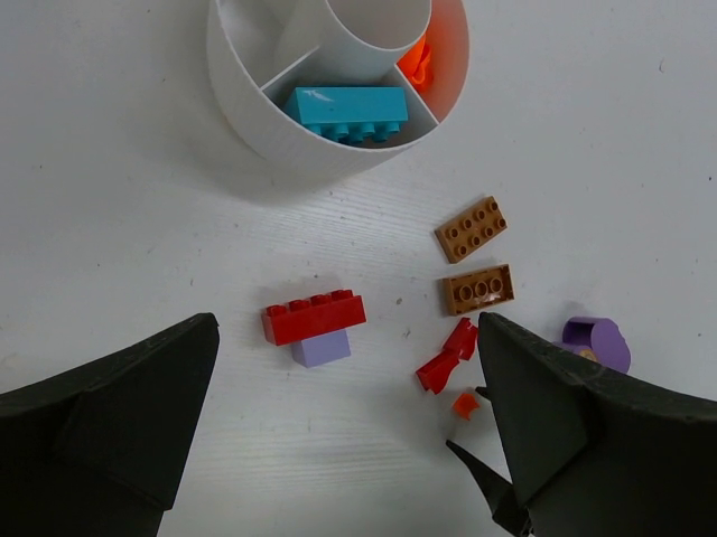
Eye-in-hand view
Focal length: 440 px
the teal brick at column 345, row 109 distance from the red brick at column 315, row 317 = 130mm.
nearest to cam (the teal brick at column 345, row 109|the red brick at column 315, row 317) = The teal brick.
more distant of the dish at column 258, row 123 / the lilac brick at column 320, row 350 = The lilac brick.
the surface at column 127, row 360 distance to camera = 100mm.
